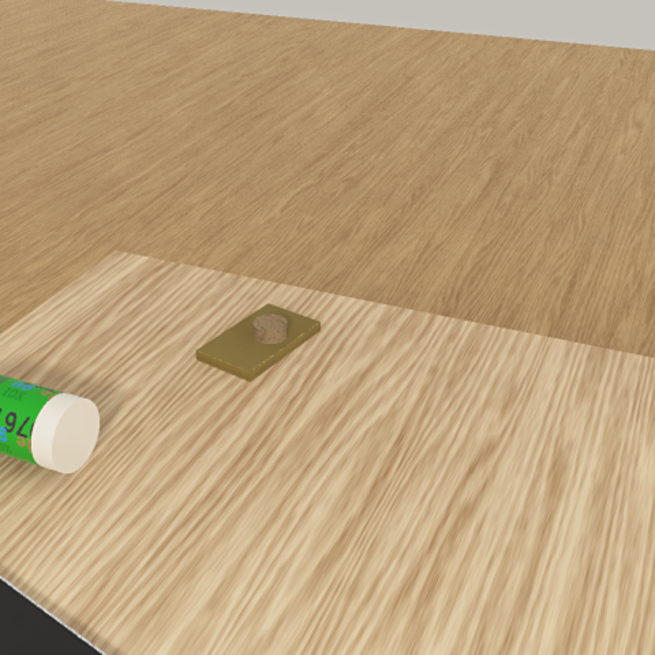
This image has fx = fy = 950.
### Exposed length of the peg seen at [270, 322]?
~11 mm

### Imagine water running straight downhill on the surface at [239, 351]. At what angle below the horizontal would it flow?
~0°

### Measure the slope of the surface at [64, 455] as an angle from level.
~90°

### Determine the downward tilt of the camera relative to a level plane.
~31°

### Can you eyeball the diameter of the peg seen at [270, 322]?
~25 mm

